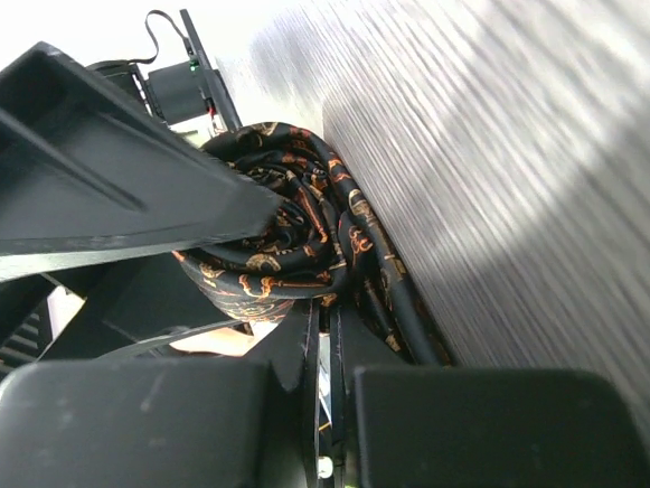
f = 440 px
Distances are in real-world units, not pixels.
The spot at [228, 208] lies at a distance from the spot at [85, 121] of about 5.2 centimeters.
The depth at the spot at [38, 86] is 12.2 centimeters.
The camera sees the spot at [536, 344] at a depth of 6.3 centimeters.
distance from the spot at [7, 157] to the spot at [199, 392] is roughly 11.9 centimeters
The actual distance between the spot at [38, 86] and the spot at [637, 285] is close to 14.5 centimeters.
